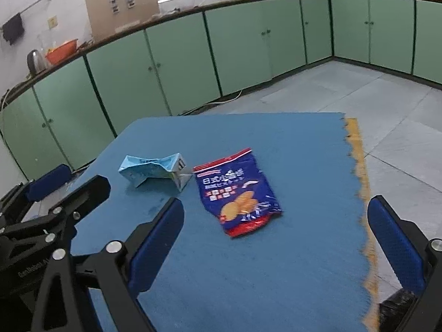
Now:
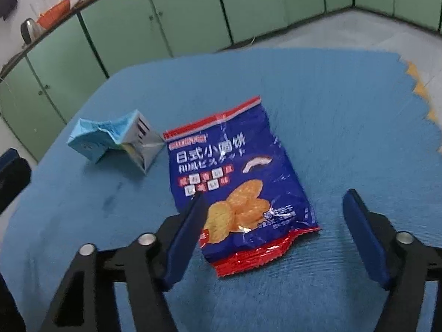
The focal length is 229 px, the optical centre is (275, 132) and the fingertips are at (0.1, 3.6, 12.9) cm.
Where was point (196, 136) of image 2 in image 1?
[214, 169]
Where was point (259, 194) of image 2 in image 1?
[251, 197]
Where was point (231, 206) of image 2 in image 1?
[237, 203]
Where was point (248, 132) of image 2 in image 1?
[244, 168]
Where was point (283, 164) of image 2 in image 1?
[264, 183]
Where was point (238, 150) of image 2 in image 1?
[239, 177]
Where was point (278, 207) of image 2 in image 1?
[261, 202]
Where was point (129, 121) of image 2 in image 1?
[173, 159]
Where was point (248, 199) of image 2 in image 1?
[246, 199]
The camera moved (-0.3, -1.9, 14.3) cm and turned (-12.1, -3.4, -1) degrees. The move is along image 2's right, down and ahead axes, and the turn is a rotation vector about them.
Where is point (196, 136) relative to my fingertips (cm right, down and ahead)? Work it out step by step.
In image 1: (214, 169)
Lens distortion: small
With the camera's turn undone = (214, 169) rotated by (12.1, 3.4, 1) degrees = (229, 119)
Shift in x = 229 − 196 = 33 px
Pixels from centre = 229 − 275 = -46 px
Depth = (focal length × move right − pixels from centre × move ahead) ÷ shift = (229 × (-0.3) − (-46) × 14.3) ÷ 33 = (-68.7 − (-657.8)) ÷ 33 = 589.1 ÷ 33 = 17.9 cm
Right of the camera ≈ -6.5 cm
Down from the camera ≈ 0.3 cm
From the fingertips = (right, down, depth) − fingertips = (-6.5, 0.3, 17.9) − (0.1, 3.6, 12.9) = (-6.6, -3.3, 5.0) cm
Between the fingers? no
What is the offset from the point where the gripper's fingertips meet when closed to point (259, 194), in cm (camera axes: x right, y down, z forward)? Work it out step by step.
In image 1: (251, 197)
Lens distortion: small
With the camera's turn undone = (251, 197) rotated by (12.1, 3.4, 1) degrees = (265, 147)
Shift in y = 147 − 194 = -47 px
Pixels from centre = 147 − 132 = 15 px
Depth = (focal length × move down − pixels from centre × move ahead) ÷ shift = (229 × (-1.9) − 15 × 14.3) ÷ (-47) = (-435.1 − 214.5) ÷ (-47) = -649.6 ÷ (-47) = 13.8 cm
Right of the camera = (x − centre x) × depth ÷ focal length = (259 − 275) × 13.8 ÷ 229 = -1.0 cm
Down from the camera = (y − centre y) × depth ÷ focal length = (194 − 132) × 13.8 ÷ 229 = 3.7 cm
From the fingertips = (right, down, depth) − fingertips = (-1.0, 3.7, 13.8) − (0.1, 3.6, 12.9) = (-1.1, 0.1, 0.9) cm
Between the fingers? maybe
